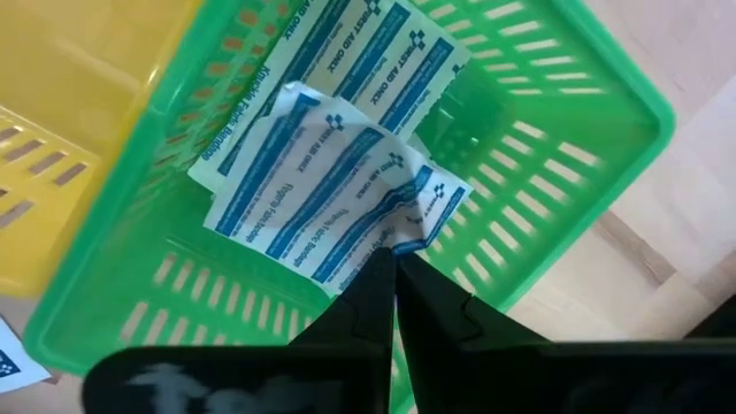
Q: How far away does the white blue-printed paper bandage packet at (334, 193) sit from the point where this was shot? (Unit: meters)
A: 0.113
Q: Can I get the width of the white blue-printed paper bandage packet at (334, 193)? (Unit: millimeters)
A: 61
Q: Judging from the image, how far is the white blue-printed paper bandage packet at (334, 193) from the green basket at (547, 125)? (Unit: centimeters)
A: 8.1
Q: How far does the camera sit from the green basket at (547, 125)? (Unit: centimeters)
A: 13.3
